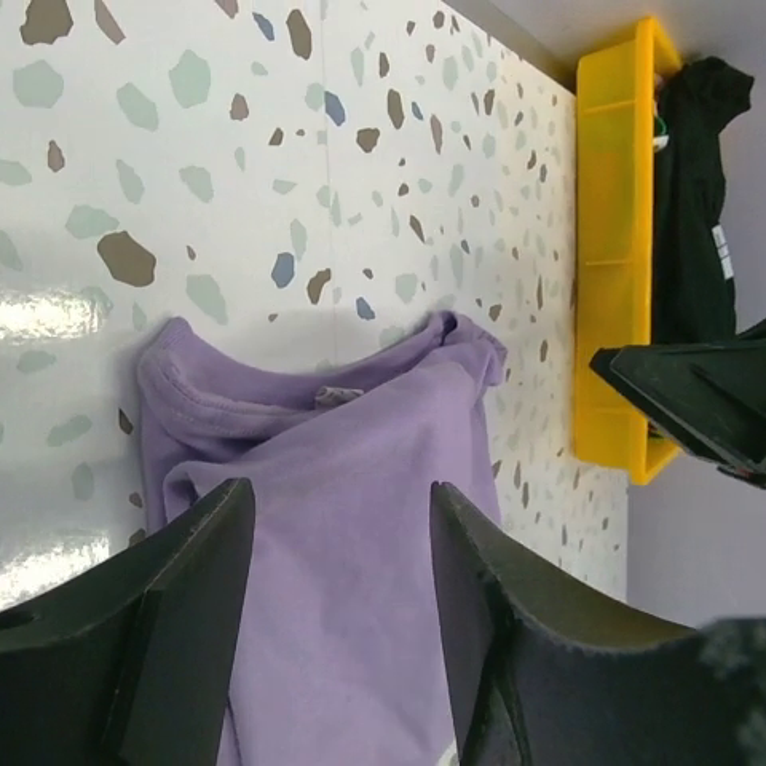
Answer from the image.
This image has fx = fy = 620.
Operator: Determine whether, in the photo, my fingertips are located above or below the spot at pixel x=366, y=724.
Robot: above
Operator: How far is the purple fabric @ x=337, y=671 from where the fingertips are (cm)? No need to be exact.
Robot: around 13 centimetres
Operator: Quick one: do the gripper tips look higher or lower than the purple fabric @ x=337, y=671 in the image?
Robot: higher
